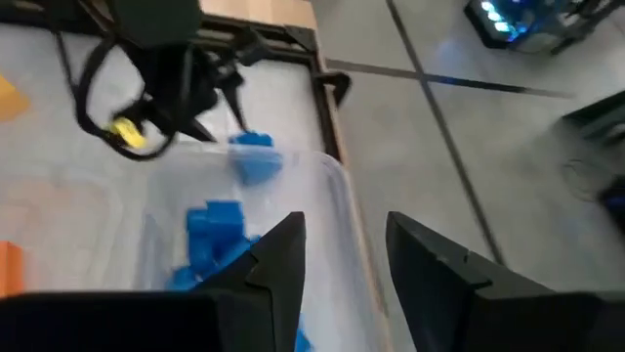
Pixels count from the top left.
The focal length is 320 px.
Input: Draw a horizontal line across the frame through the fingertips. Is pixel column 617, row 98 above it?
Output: Yes.
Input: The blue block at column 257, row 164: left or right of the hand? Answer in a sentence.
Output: To line up with the blue block at column 257, row 164, the gripper must shift left.
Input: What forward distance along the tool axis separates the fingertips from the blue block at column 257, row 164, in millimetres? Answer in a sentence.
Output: Only counting the approach direction, the blue block at column 257, row 164 is forward of the fingertip plane by 319 mm.
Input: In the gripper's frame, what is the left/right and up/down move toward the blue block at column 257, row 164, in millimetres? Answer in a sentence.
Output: In the end effector's frame, pointing the fingers straight at the blue block at column 257, row 164 calls for a shift of 86 mm to the left and 86 mm down.
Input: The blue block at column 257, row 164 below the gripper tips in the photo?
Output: No.
